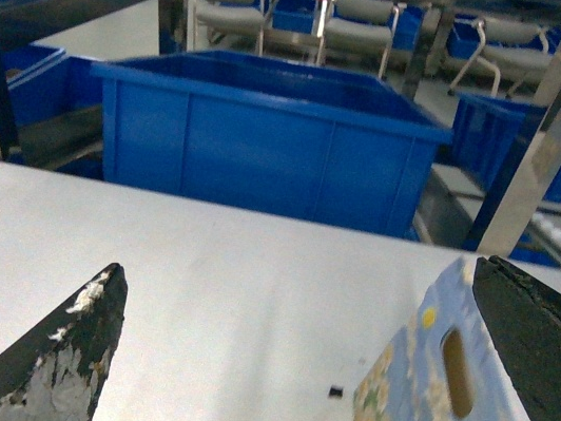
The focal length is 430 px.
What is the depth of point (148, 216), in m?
0.492
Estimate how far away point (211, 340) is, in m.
0.362
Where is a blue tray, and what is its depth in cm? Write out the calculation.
Location: (311, 123)
Edges: (103, 105), (430, 164)
Size in the image = √((430 - 103)² + (164 - 105)²) = 332 px
Real size ≈ 44.6 cm
Depth = focal length × real size / size in the image = 430 × 44.6 / 332 = 57.8 cm
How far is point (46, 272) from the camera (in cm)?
40.3
